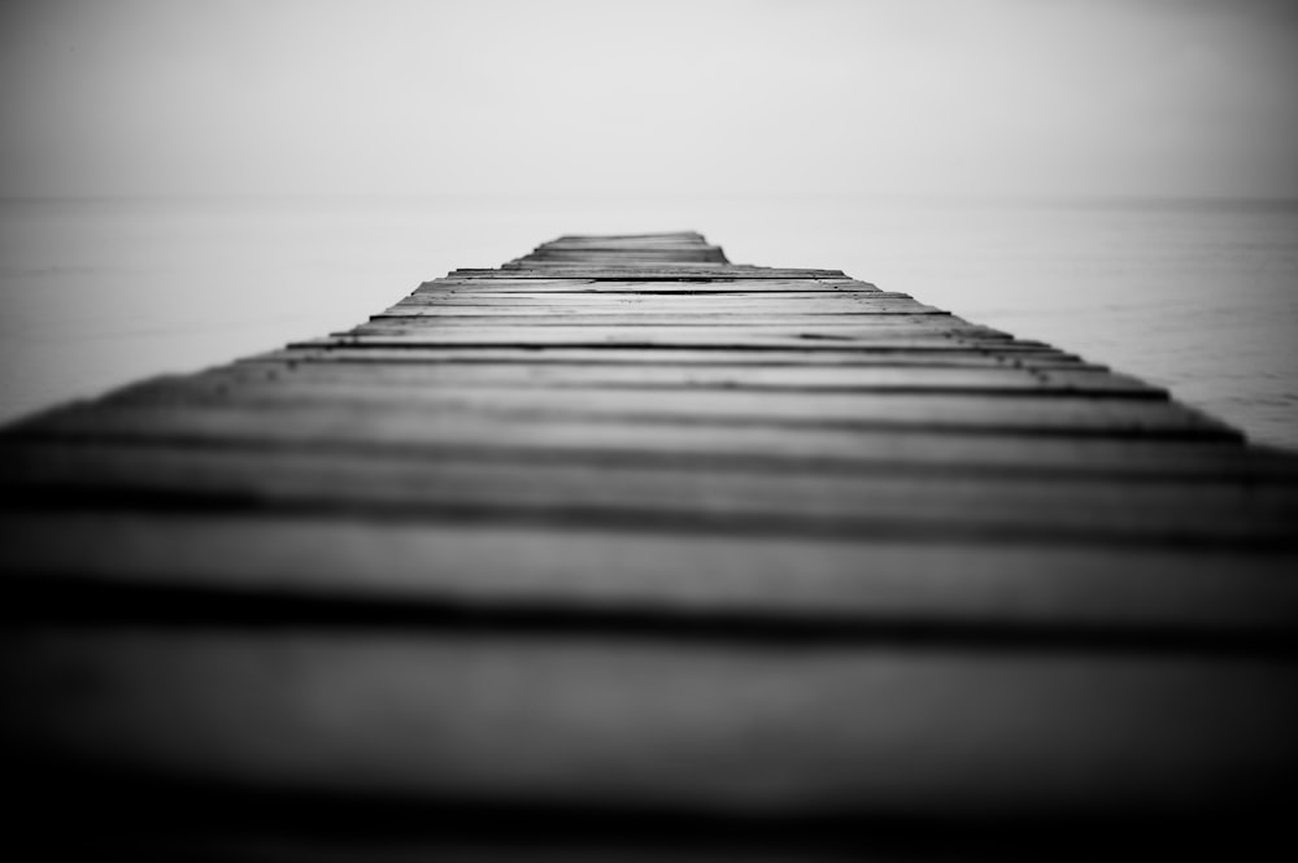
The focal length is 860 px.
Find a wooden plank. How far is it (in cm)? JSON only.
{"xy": [744, 410], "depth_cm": 91.0}
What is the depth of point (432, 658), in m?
0.520
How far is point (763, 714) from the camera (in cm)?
49.3
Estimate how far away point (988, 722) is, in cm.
49.1
